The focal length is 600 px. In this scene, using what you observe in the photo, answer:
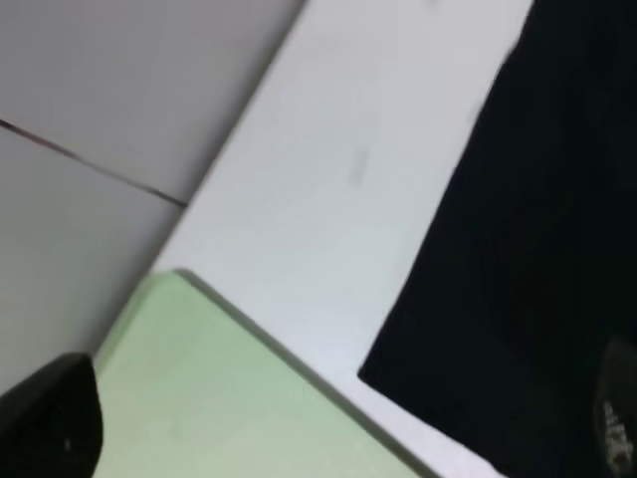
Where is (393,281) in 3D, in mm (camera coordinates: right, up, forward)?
(57, -34, 452)

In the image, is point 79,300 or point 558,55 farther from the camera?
point 79,300

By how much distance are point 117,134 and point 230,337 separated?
0.619 ft

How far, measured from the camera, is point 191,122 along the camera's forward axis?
539mm

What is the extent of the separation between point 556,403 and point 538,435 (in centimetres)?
2.4

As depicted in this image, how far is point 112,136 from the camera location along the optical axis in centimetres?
48.9

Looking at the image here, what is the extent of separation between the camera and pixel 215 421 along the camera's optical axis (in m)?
0.499

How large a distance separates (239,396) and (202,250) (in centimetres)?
13.1

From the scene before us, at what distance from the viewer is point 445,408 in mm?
418

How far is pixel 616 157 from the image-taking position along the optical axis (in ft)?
1.264

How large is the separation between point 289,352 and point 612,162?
0.268 meters

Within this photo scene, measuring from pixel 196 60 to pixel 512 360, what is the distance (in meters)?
0.342

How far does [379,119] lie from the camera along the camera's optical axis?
47.5 cm

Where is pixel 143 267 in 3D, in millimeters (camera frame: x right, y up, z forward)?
(-161, -29, 564)

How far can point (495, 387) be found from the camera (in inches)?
15.96

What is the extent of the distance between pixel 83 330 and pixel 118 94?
23.9cm

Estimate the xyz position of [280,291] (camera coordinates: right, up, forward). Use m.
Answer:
(-0.030, -0.045, 0.494)

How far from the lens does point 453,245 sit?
1.361ft

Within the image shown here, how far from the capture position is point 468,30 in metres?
0.452
